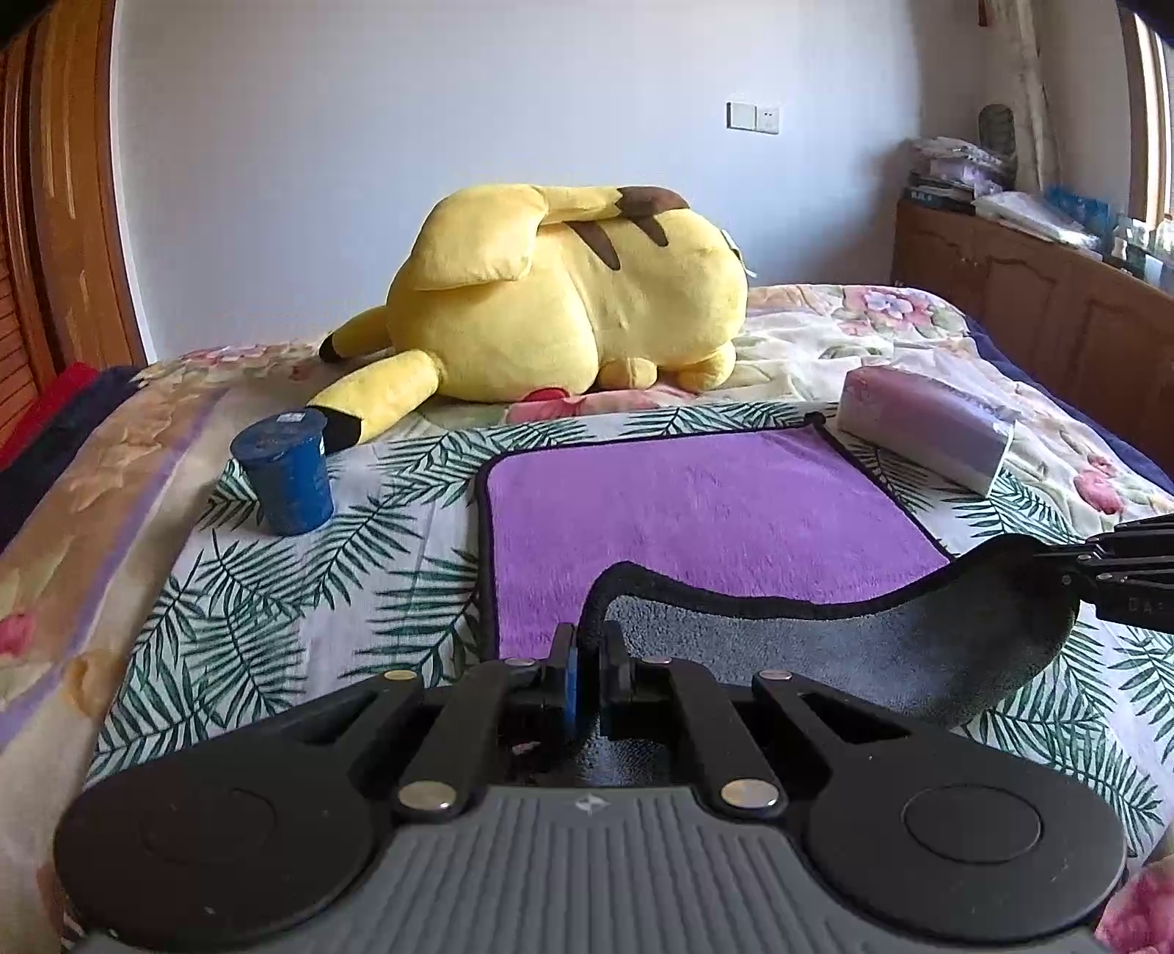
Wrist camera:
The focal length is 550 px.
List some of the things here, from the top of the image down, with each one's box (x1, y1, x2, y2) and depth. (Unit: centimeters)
white wall socket: [756, 106, 780, 135], 125.7 cm
yellow Pikachu plush toy: [310, 185, 748, 453], 46.7 cm
pink tissue pack: [836, 365, 1015, 497], 35.8 cm
blue plastic canister: [230, 408, 334, 536], 29.1 cm

